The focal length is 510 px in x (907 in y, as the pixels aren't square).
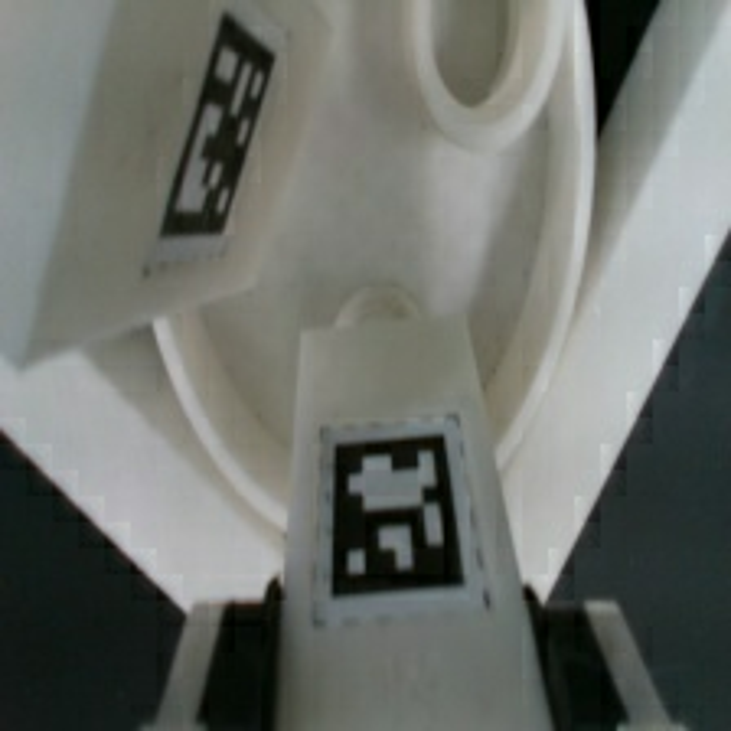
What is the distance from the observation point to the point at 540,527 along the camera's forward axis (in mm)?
129

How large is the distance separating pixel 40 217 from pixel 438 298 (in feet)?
0.334

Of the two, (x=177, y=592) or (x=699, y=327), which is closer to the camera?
(x=177, y=592)

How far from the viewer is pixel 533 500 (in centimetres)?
12.8

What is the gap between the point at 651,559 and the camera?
6.46 inches

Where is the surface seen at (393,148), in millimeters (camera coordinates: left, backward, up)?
(-6, -135, 31)

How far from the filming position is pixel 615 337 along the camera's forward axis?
12.1cm

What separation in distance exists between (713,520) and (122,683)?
19.0 centimetres

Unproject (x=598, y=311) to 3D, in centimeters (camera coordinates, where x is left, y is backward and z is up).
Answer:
(-5.3, -12.0, 0.6)

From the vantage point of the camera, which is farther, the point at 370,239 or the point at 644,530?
the point at 644,530

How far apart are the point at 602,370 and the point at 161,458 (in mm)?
106

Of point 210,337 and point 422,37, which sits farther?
point 210,337

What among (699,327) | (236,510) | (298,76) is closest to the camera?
(298,76)

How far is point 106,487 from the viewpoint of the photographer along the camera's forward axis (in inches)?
4.90

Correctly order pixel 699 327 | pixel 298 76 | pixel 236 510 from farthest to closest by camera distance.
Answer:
pixel 699 327
pixel 236 510
pixel 298 76

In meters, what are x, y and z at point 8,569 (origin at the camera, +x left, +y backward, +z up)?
(0.112, -0.160, -0.037)

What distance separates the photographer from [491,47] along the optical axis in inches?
5.21

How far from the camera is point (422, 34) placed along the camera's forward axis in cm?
11.3

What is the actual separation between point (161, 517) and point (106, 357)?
0.083 feet

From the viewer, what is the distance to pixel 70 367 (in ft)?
0.396

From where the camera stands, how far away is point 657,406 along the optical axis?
15.5 centimetres

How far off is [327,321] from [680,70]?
0.092m

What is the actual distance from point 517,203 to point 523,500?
43mm
